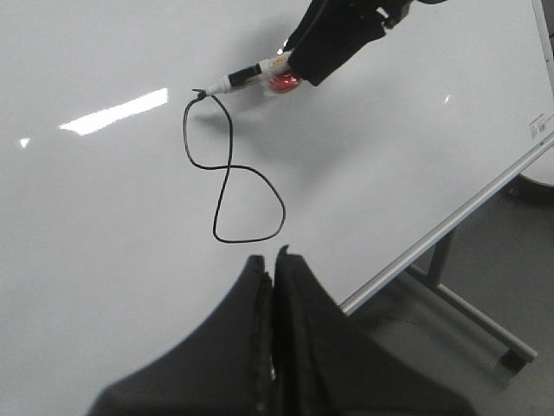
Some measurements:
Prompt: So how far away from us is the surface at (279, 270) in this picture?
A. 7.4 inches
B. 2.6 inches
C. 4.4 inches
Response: C

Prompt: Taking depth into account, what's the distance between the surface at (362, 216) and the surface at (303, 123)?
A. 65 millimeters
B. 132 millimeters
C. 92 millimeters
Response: B

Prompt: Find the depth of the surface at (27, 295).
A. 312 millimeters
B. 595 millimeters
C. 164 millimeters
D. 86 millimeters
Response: A

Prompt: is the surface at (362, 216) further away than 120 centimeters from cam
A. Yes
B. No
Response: B

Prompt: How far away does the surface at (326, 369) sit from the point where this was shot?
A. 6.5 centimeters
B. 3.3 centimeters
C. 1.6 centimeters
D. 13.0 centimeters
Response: A

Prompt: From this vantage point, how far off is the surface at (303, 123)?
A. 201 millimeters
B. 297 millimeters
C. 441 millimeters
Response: C

